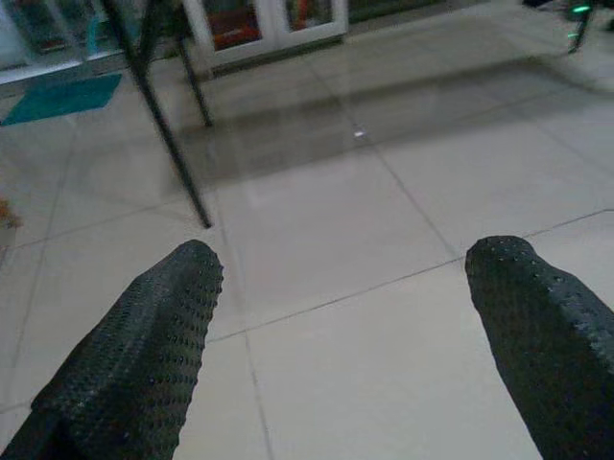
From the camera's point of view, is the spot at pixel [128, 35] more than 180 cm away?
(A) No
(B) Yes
(A) No
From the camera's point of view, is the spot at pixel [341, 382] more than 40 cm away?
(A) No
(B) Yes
(B) Yes
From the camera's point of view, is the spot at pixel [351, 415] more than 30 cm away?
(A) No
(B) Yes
(B) Yes
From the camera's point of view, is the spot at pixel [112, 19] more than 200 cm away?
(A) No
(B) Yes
(A) No
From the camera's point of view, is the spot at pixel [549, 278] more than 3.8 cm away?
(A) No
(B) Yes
(B) Yes
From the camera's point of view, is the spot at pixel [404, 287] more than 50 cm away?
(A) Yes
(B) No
(A) Yes
